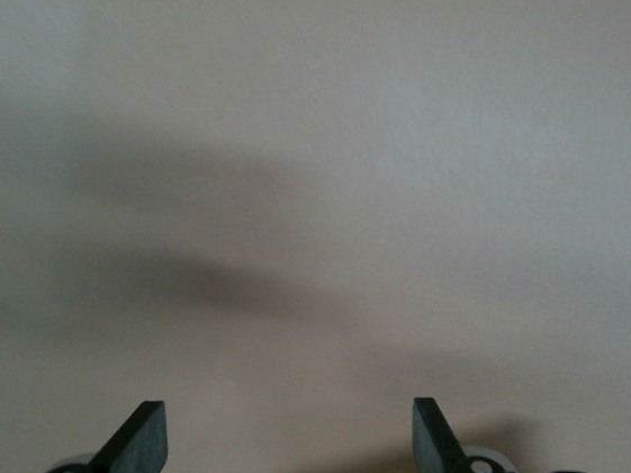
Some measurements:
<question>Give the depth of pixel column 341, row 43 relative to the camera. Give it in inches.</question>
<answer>Approximately 10.4 inches.</answer>
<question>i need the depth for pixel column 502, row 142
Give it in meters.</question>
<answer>Somewhere near 0.281 meters.</answer>
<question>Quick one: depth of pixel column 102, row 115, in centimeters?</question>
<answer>26.4 centimeters, roughly.</answer>
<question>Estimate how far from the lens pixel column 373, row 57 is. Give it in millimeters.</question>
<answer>Around 266 millimeters.</answer>
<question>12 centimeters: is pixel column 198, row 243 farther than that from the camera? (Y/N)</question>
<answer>Y</answer>
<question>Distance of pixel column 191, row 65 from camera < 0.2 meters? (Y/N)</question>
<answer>N</answer>
